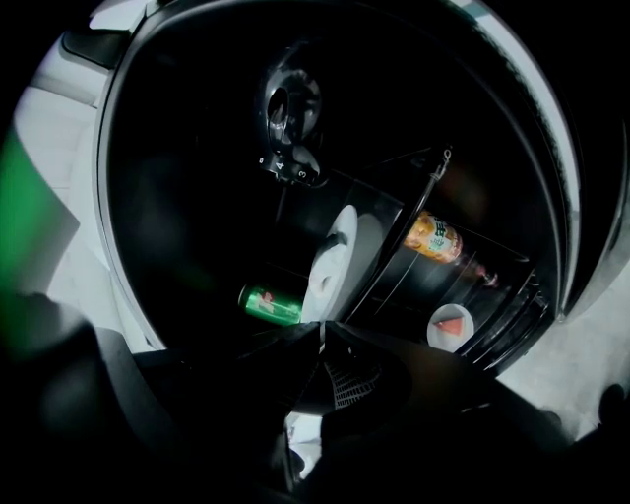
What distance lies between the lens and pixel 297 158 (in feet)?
0.25

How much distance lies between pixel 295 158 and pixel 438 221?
0.21 metres

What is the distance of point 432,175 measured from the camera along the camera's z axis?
5.2 cm

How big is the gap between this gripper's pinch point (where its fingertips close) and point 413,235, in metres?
0.17

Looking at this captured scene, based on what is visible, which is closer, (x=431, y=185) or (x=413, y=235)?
(x=431, y=185)

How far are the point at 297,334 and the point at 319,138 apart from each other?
11.3 centimetres

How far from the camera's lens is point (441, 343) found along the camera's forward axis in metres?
0.30

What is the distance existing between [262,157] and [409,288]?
0.39 m

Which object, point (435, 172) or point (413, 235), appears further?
point (413, 235)

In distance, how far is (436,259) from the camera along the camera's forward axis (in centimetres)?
19.7

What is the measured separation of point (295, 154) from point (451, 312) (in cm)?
50.3

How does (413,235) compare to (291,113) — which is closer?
(291,113)

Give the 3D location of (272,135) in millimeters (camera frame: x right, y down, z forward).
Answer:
(-23, -55, 59)

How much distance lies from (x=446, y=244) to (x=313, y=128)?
22.7 cm

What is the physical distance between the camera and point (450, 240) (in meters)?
0.18

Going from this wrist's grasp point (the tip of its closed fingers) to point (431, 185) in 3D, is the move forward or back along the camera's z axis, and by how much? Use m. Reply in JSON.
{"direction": "back", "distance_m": 0.053}

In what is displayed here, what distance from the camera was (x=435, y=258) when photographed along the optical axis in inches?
7.70

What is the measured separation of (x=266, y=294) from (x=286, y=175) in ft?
0.65

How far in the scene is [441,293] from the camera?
1.128 feet

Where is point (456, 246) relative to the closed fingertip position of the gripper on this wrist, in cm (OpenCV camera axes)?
(21.3, -6.0, 7.3)

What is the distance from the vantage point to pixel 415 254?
11.56 inches

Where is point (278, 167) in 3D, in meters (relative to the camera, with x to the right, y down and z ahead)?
(-0.024, -0.047, 0.076)

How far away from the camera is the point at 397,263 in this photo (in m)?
0.30

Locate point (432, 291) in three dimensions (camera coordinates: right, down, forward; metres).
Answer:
(0.303, 0.111, 0.339)
